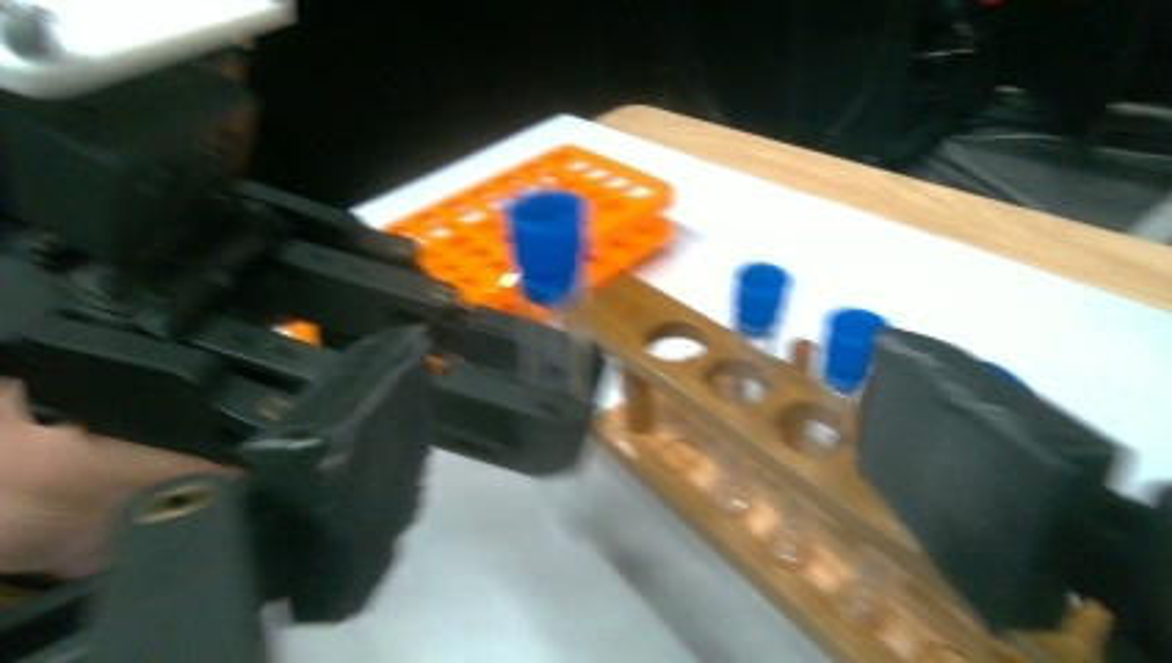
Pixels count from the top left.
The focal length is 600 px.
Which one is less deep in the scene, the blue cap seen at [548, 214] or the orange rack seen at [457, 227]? Closer: the blue cap
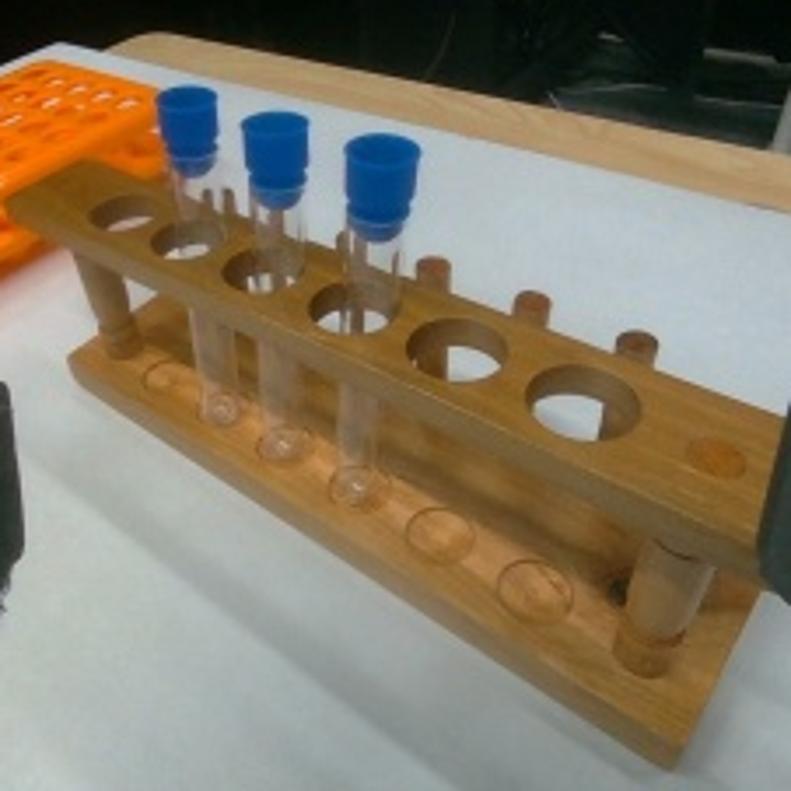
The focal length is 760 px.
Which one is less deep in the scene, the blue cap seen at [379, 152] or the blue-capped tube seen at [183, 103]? Closer: the blue cap
